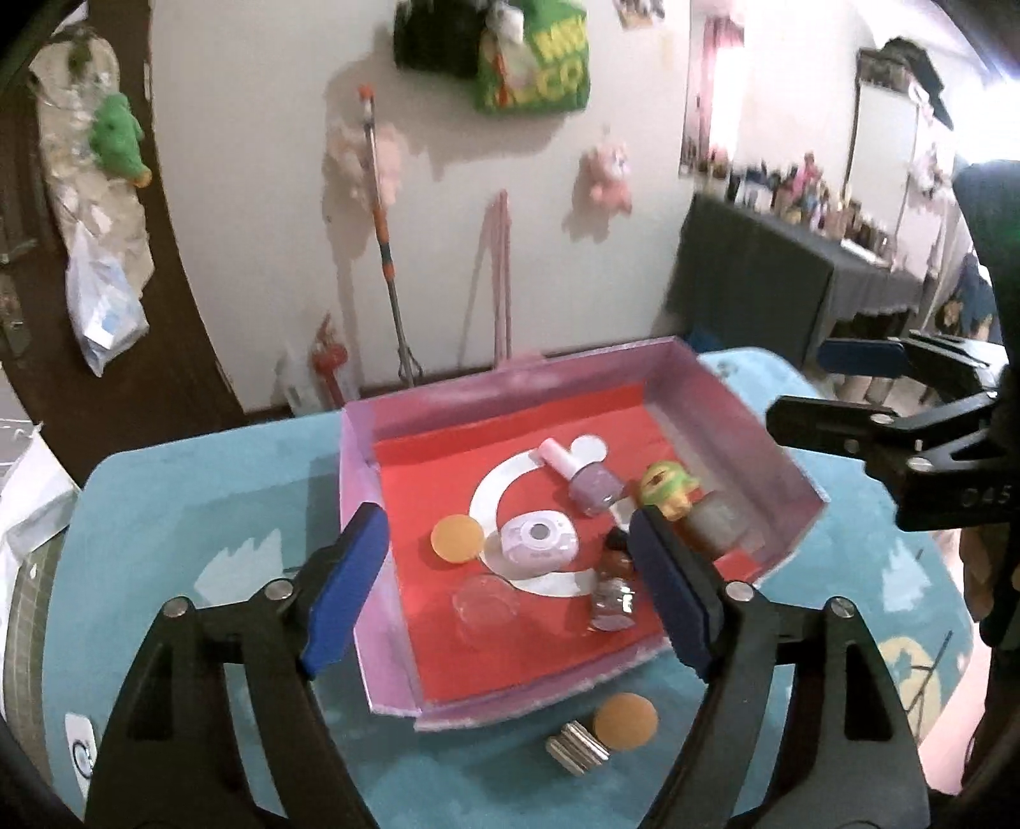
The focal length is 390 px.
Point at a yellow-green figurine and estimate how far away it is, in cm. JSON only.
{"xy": [667, 484], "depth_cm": 27.1}
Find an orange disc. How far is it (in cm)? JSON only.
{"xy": [458, 536], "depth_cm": 26.5}
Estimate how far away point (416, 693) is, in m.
0.19
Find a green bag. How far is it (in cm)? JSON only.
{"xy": [543, 73], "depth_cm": 73.5}
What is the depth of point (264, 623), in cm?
6.0
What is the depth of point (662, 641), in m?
0.19
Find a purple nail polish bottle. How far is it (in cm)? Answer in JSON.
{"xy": [597, 488], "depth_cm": 29.4}
